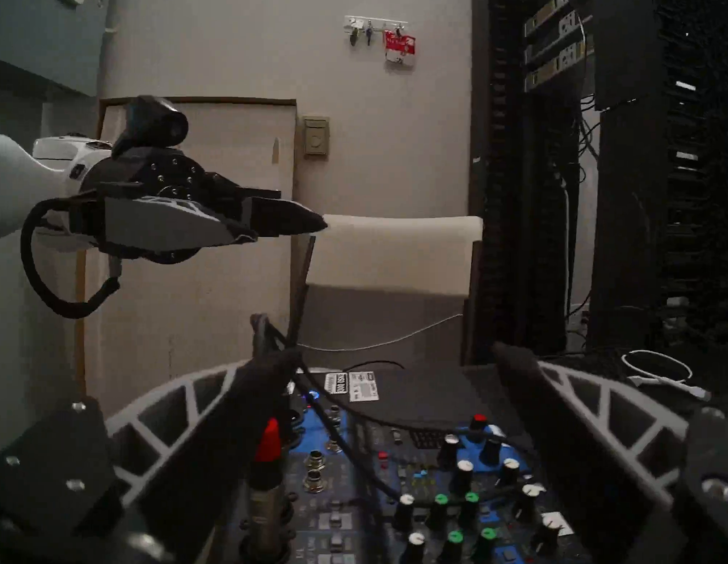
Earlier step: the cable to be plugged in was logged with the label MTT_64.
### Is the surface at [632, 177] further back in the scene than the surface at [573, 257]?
no

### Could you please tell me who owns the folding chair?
I'm sorry, but the photo can't show who owns the chair.

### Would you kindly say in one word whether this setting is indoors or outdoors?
Indoors

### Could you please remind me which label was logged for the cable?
The cable was logged with the label MTT_64.

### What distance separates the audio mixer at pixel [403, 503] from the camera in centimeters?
about 17.7 centimetres

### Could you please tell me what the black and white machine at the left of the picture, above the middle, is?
It is a robot arm with a gripper on its end.

